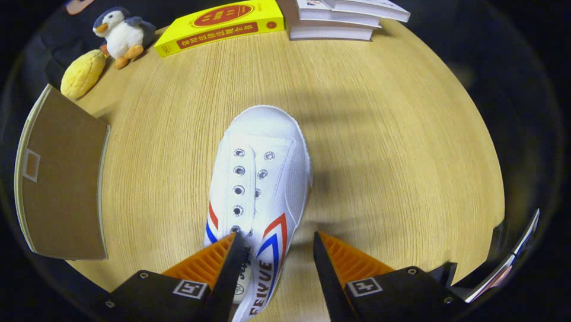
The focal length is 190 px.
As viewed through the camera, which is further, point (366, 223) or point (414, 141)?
point (414, 141)

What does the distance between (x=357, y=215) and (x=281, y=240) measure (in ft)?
0.268

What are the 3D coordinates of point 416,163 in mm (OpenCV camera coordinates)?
(156, 4, 194)

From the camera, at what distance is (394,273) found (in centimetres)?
7.1

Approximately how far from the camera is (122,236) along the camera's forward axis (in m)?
0.166

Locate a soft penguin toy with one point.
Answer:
(124, 35)

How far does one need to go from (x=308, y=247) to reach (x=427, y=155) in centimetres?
19.0

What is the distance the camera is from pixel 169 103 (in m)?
0.242

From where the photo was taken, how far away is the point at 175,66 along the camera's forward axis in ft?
0.915

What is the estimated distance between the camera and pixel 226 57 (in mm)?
275

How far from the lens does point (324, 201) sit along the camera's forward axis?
182 mm

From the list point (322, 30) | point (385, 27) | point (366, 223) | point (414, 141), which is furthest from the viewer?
point (385, 27)

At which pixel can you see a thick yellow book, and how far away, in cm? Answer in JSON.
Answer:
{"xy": [220, 25], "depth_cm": 26.1}

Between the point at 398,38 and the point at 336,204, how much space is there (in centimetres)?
43.1

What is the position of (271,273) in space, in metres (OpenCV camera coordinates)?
(-0.010, 0.103, 0.131)

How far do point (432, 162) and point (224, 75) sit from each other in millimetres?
322

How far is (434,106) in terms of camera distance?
0.227 m

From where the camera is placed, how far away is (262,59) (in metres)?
0.269

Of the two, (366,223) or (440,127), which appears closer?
(366,223)
